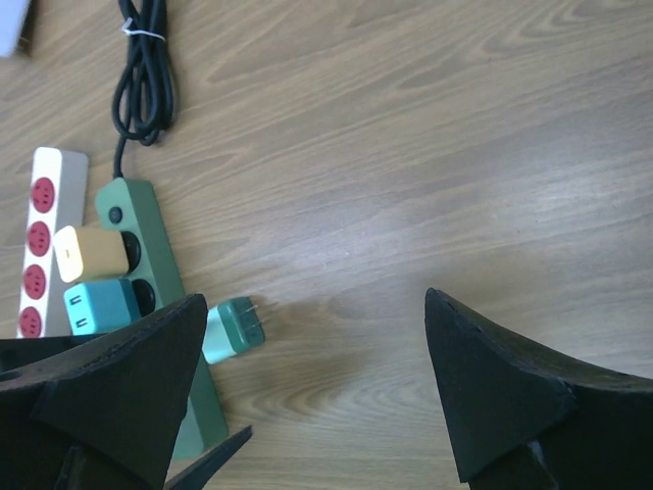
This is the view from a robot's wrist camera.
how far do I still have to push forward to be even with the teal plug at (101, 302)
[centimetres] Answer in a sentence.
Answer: The approach depth from the fingertips to the teal plug at (101, 302) is about 8.5 cm.
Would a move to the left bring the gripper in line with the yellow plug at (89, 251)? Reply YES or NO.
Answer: YES
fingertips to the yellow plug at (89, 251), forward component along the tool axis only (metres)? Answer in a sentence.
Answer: The gripper's remaining advance to be level with the yellow plug at (89, 251) is 0.120 m.
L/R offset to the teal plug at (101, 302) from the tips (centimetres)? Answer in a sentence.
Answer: The horizontal offset in the image from the tool tip to the teal plug at (101, 302) is 16.9 cm to the left.
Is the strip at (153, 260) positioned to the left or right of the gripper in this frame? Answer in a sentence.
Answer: Aligning the TCP with the strip at (153, 260) requires a shift to the left.
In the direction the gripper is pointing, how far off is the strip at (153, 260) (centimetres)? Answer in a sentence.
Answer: The gripper's remaining advance to be level with the strip at (153, 260) is 13.3 cm.
